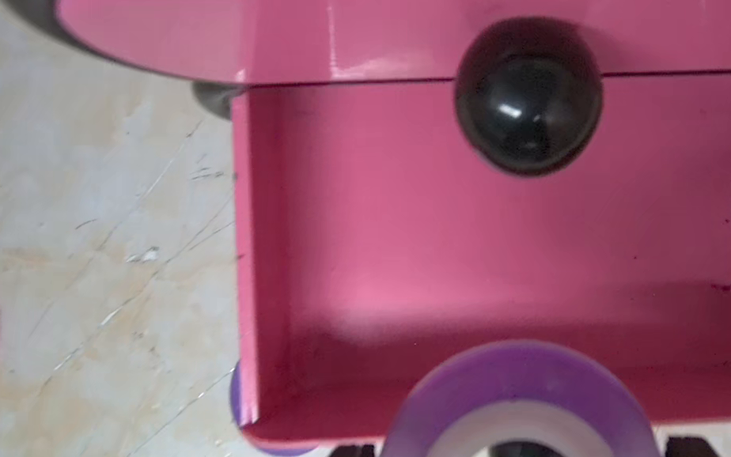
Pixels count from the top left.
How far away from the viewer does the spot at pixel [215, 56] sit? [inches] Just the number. 5.1
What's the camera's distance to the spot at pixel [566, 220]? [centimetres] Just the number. 17.6
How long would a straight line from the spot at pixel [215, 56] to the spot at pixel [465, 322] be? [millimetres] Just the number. 111
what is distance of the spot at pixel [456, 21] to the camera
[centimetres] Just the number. 9.9
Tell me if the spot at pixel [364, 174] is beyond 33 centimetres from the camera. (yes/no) no
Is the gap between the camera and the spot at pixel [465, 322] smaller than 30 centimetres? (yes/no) yes
